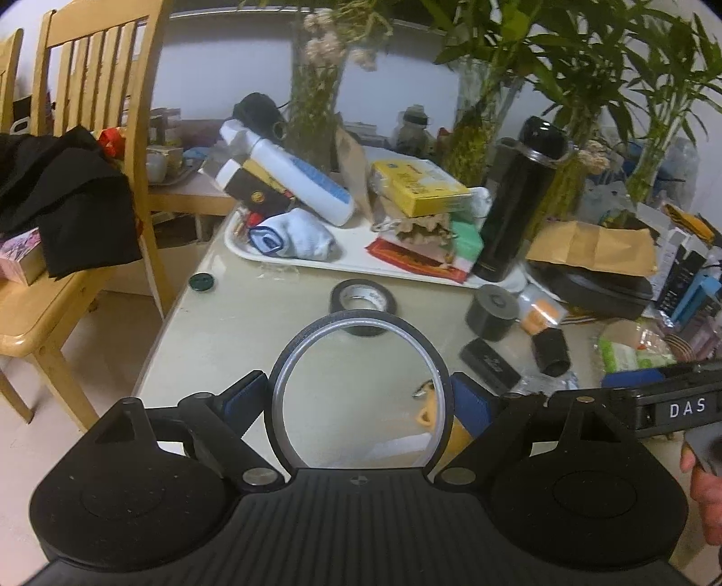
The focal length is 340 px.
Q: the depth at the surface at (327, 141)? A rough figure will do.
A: 48 cm.
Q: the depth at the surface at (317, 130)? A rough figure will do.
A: 47 cm.
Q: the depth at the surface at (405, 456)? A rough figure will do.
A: 25 cm.
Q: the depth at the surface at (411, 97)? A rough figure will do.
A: 89 cm.
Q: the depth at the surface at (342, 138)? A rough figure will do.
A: 46 cm.
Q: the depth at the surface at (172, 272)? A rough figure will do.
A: 77 cm.
